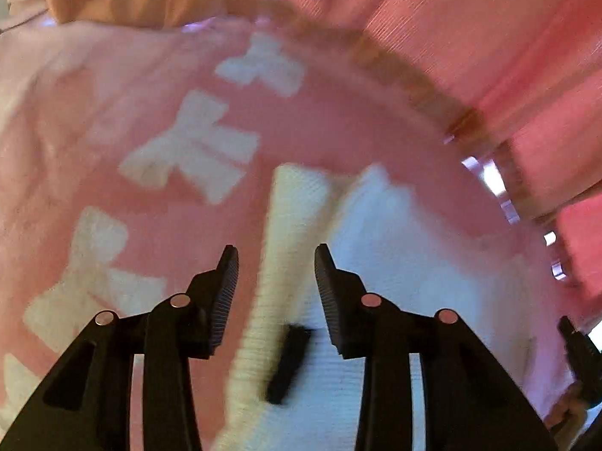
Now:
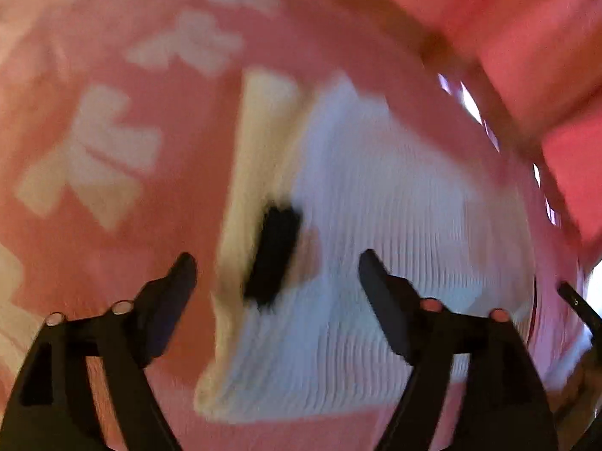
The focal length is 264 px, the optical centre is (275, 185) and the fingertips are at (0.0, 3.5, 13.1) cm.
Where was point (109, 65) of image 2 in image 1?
[103, 174]
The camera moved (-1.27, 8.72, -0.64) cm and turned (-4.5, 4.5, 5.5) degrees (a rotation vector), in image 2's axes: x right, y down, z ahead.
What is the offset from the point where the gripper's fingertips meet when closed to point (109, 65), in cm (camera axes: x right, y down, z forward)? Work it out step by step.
Match in image 1: (103, 174)
Lens distortion: too large to triangulate
Depth ≈ 15.9 cm
Right of the camera ≈ -12.9 cm
Down from the camera ≈ -9.3 cm
Offset = (right, down, depth) − fingertips = (-12.9, -9.3, 15.9) − (0.0, 3.5, 13.1) = (-12.9, -12.8, 2.8) cm
Between the fingers? no
